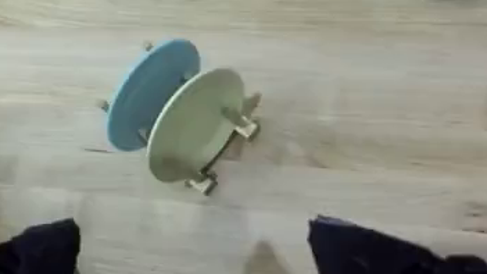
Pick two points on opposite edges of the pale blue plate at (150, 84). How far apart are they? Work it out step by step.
Actual span ≈ 10.7 cm
Edge pixels: (111, 143), (186, 40)
Span in the image = √((186 − 111)² + (143 − 40)²) = 127 px
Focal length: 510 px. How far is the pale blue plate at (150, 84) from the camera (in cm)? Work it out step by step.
Depth = focal length × actual span ÷ span in the image = 510 × 10.7 ÷ 127 = 43.0 cm
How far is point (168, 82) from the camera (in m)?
0.434
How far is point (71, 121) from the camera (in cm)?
54.6
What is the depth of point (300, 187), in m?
0.477
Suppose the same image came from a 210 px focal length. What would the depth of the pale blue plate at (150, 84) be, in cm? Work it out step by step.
Depth = focal length × actual span ÷ span in the image = 210 × 10.7 ÷ 127 = 17.7 cm
